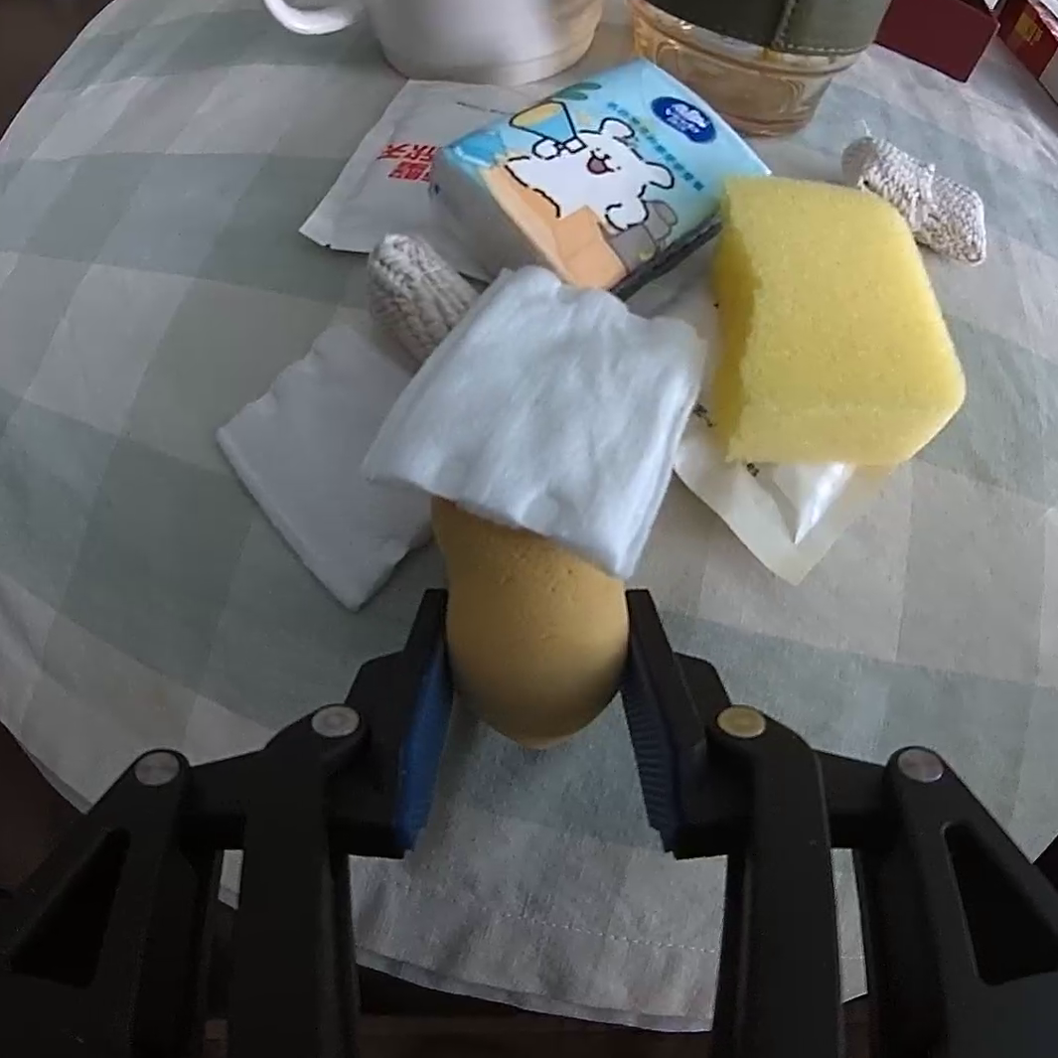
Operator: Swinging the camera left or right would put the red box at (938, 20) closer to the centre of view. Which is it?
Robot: right
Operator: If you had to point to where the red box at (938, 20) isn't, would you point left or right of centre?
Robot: left
